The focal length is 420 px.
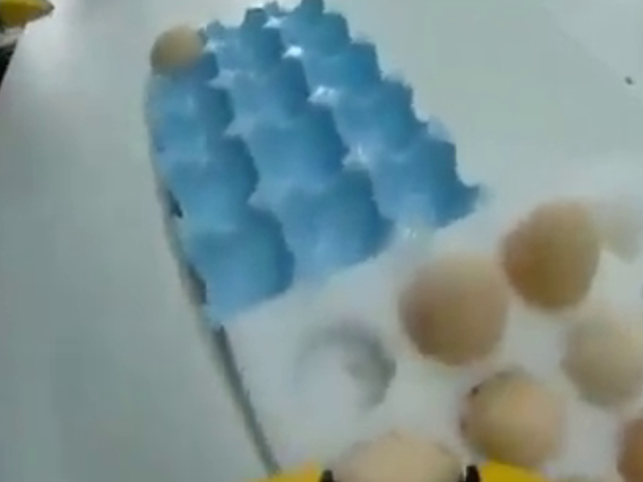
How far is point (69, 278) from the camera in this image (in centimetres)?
23.3

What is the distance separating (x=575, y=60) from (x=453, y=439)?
0.321 meters

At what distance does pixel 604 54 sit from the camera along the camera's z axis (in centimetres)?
28.6

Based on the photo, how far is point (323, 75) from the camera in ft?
0.800

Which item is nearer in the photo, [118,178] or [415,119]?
[415,119]

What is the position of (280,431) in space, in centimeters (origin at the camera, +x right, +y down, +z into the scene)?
(-1.9, 7.5, 15.2)

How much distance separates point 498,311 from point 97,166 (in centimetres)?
28.3

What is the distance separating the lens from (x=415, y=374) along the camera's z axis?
0.497 ft

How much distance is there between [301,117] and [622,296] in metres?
0.191

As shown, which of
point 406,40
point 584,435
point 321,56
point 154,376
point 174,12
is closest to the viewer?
point 584,435

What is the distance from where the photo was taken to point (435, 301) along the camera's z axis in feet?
0.505

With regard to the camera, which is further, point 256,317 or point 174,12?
point 174,12

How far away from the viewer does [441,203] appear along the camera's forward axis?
19.5 cm

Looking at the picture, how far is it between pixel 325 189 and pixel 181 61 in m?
0.151

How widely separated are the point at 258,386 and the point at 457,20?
0.327 metres

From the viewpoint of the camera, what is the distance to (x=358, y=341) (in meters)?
0.161

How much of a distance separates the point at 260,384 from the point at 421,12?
32.6 centimetres

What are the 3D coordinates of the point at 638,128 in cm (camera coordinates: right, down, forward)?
(23.6, -9.4, 24.0)

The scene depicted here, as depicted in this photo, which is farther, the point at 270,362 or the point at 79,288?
the point at 79,288

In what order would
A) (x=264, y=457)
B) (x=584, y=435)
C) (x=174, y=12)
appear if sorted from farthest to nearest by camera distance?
(x=174, y=12) > (x=264, y=457) > (x=584, y=435)

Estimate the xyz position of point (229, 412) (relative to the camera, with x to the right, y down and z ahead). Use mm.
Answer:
(-47, 81, 184)

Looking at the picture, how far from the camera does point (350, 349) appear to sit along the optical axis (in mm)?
161

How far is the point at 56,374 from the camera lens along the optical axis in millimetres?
205
